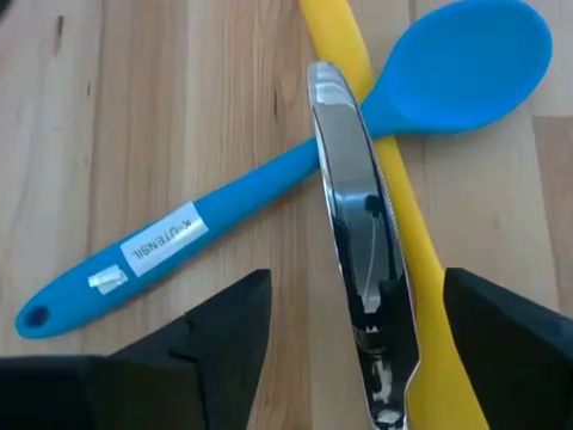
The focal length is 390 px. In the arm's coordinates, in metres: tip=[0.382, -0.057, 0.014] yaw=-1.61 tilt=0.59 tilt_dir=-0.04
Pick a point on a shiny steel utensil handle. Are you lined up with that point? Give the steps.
Shiny steel utensil handle: pixel (355, 240)
Spot straight below the gripper: (361, 287)
Gap right in the image ≈ -0.002 m
Gap up in the image ≈ 0.014 m
Image right, in the arm's axes = (cos(yaw), sin(yaw)) = (cos(-1.61), sin(-1.61)) = (-0.039, -0.999)
Image up, in the arm's axes = (-sin(yaw), cos(yaw)) = (0.999, -0.039)
Move = gap right * image right + gap up * image up = -0.002 * (-0.039, -0.999) + 0.014 * (0.999, -0.039) = (0.014, 0.001) m
Target = tip + move = (0.382, -0.057) + (0.014, 0.001) = (0.396, -0.056) m
Distance to move = sqrt(0.014^2 + 0.001^2) = 0.014 m
Lined up (within 0.02 m)? 0.014 < 0.02, so yes
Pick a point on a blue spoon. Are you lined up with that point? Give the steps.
Blue spoon: pixel (302, 169)
Spot straight below the gripper: (361, 287)
Gap right in the image ≈ -0.019 m
Gap up in the image ≈ 0.038 m
Image right, in the arm's axes = (cos(yaw), sin(yaw)) = (cos(-1.61), sin(-1.61)) = (-0.039, -0.999)
Image up, in the arm's axes = (-sin(yaw), cos(yaw)) = (0.999, -0.039)
Move = gap right * image right + gap up * image up = -0.019 * (-0.039, -0.999) + 0.038 * (0.999, -0.039) = (0.039, 0.017) m
Target = tip + move = (0.382, -0.057) + (0.039, 0.017) = (0.421, -0.040) m
Distance to move = sqrt(0.039^2 + 0.017^2) = 0.043 m
Lined up (within 0.02 m)? 0.043 >= 0.02, so no
